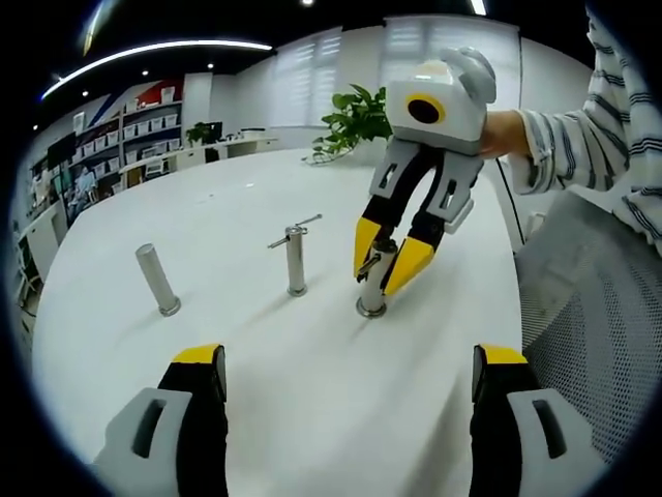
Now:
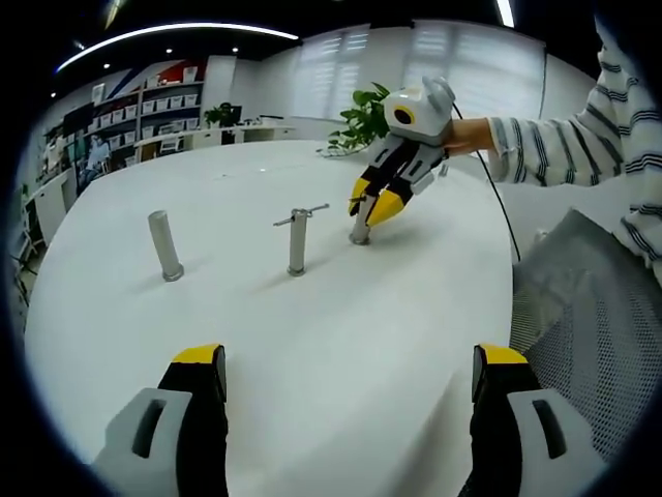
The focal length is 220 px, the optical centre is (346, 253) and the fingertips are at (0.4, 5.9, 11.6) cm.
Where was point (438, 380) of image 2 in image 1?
[444, 385]
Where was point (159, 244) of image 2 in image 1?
[151, 279]
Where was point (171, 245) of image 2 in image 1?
[164, 278]
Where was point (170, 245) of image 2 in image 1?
[162, 279]
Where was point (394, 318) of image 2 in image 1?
[401, 329]
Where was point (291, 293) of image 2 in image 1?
[292, 315]
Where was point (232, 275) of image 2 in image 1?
[230, 303]
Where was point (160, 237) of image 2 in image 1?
[151, 271]
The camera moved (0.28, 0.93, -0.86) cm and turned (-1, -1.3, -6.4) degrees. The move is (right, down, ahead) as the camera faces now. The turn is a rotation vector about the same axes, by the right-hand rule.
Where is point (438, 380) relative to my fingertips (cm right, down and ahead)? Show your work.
Same point in image 1: (444, 385)
Lens distortion: too large to triangulate
Depth by eye ~ 13.3 cm
Right of the camera ~ 6.8 cm
Down from the camera ~ 9.4 cm
Offset = (right, down, depth) - fingertips = (6.8, 9.4, 13.3) - (0.4, 5.9, 11.6) = (6.4, 3.5, 1.7) cm
Would closing now pinch that exact spot? no
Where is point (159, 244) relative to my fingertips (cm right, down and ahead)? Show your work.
Same point in image 1: (151, 279)
Lens distortion: too large to triangulate
Depth by eye ~ 14.0 cm
Right of the camera ~ -16.3 cm
Down from the camera ~ -0.8 cm
Offset = (right, down, depth) - fingertips = (-16.3, -0.8, 14.0) - (0.4, 5.9, 11.6) = (-16.7, -6.7, 2.4) cm
Would closing now pinch that exact spot? no
